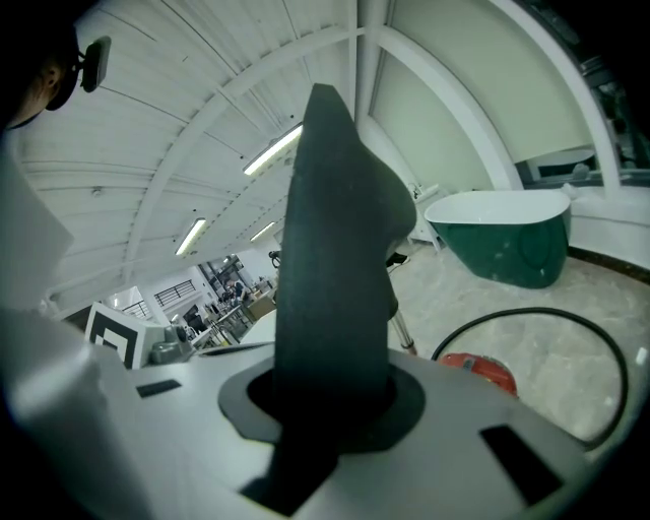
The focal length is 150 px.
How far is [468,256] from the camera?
3.213ft

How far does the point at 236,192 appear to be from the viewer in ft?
9.016

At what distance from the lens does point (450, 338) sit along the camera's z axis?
0.760 metres

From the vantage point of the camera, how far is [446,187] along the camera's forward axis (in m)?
1.667

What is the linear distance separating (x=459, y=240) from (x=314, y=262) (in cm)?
140.2

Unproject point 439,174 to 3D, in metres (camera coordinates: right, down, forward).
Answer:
(1.541, -1.207, 1.648)

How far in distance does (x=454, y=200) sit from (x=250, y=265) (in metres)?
5.044

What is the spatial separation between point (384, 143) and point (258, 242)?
416.3 cm

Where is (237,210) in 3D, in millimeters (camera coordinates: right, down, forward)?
(-2206, -1279, 3384)

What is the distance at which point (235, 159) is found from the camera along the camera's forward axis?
6.430 ft

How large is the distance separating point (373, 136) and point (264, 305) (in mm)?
3589

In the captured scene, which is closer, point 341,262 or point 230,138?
point 341,262

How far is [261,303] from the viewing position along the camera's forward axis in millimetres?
2429

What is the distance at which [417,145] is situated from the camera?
1.666m

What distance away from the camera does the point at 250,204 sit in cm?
353.9

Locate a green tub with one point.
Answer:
(508, 239)

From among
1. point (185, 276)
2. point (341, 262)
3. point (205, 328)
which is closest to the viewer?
point (341, 262)

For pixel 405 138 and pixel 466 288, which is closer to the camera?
pixel 466 288
